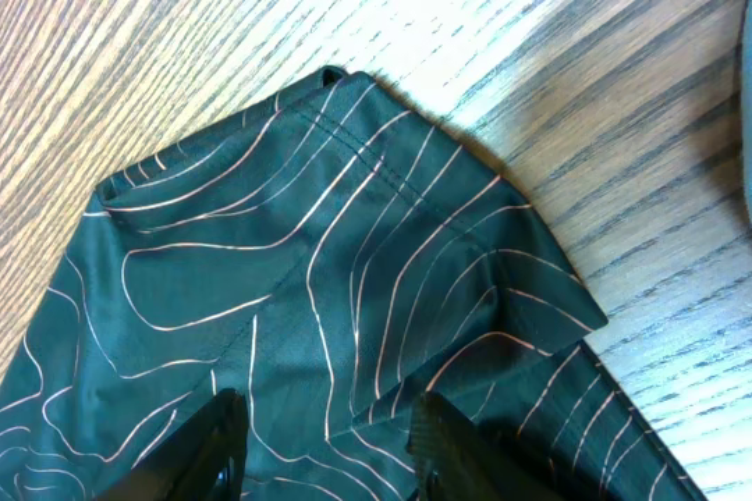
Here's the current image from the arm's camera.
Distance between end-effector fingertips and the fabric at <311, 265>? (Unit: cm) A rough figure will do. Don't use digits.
six centimetres
